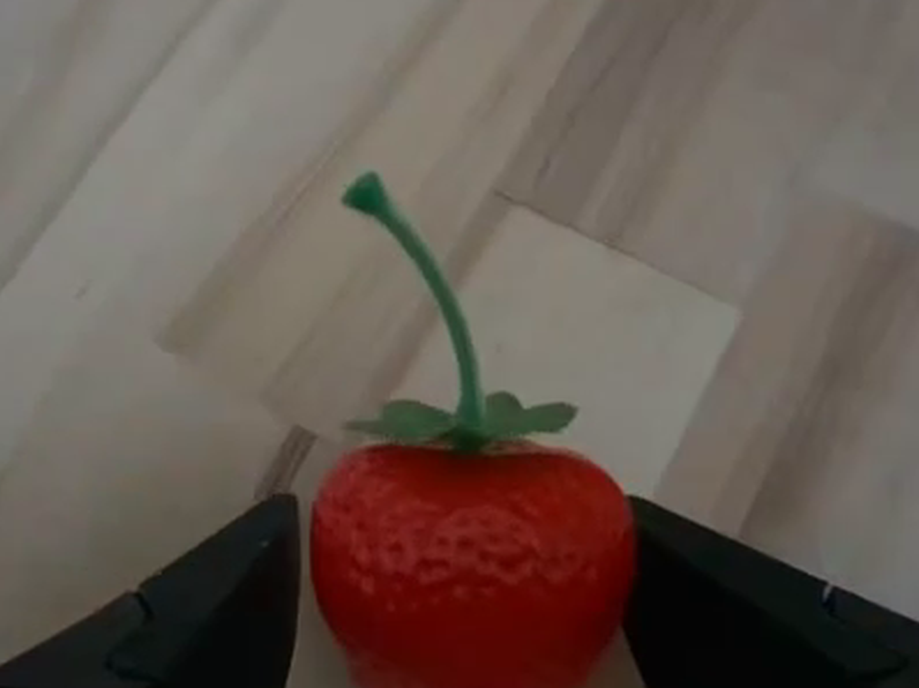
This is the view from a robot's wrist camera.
How far in front of the end effector tip, along its axis, is the green stem seen at (365,199) in mm? No need to be exact.
About 37 millimeters.
How do I reposition the tool tip sideways and up or down so it's aimed at the green stem seen at (365,199) in mm? No need to be exact.
Left by 14 millimeters, up by 45 millimeters.
What is the distance that the fingertips are from the red strawberry seen at (472,536) in mm? No need to be exact.
About 24 millimeters.
